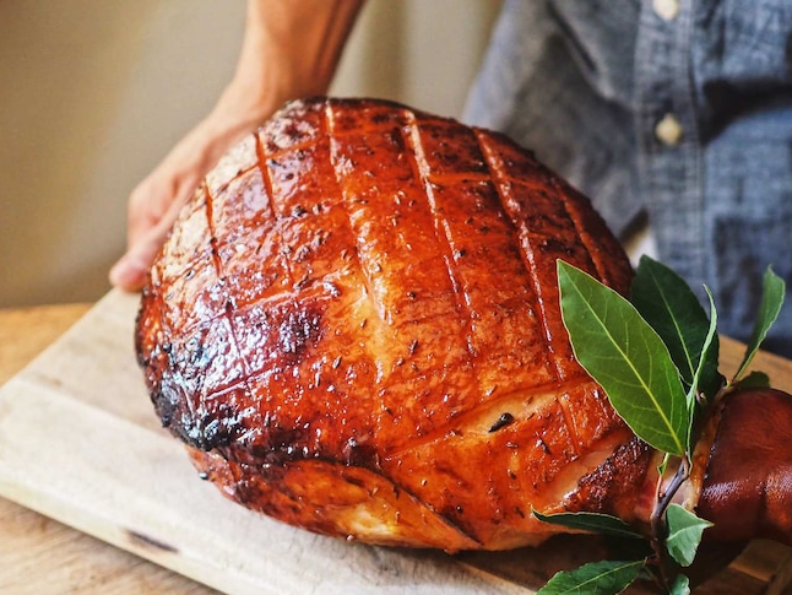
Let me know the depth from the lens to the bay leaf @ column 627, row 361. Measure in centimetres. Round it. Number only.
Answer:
66
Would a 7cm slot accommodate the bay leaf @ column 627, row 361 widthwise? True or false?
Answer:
true
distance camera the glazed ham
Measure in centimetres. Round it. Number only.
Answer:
70
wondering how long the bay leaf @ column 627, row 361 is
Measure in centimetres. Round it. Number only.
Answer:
10
